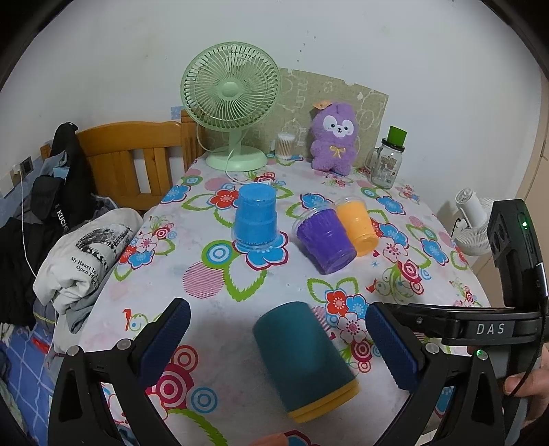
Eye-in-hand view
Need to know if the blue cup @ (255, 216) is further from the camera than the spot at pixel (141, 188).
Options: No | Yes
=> No
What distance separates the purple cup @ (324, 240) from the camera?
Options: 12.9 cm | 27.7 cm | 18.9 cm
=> 27.7 cm
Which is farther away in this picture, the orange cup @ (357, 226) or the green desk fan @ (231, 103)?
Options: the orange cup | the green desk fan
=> the green desk fan
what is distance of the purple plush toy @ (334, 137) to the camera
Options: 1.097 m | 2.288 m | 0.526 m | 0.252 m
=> 0.526 m
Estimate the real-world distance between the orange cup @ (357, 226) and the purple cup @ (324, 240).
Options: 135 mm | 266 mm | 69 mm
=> 69 mm
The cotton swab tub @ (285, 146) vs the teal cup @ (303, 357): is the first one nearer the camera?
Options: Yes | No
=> No
